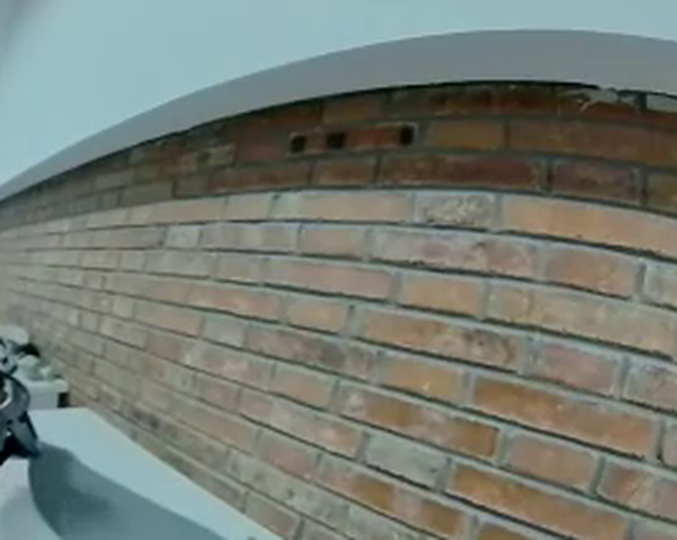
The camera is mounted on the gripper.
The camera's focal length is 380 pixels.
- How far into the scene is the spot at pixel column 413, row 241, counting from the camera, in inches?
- 21.8 inches
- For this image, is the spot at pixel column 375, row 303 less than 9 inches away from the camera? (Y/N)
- N
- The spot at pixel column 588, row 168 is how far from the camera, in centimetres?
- 47.2 centimetres
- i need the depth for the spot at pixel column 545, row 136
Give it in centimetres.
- 50.5 centimetres
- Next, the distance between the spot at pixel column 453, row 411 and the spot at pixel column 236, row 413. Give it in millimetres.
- 372 millimetres
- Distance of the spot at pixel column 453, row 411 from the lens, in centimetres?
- 47.2 centimetres
